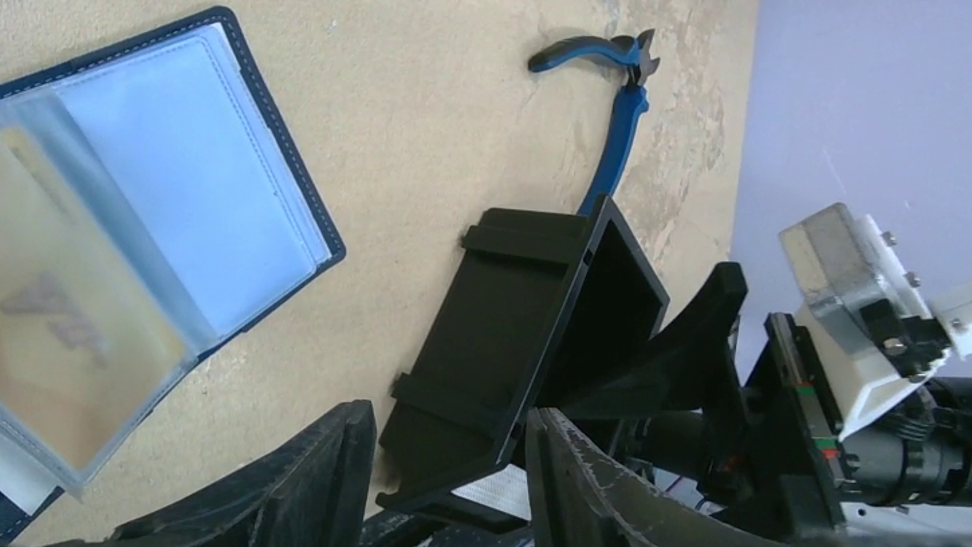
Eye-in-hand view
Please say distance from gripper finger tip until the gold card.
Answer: approximately 0.122 meters
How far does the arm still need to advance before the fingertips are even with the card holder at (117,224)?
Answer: approximately 0.062 meters
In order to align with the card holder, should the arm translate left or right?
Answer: left
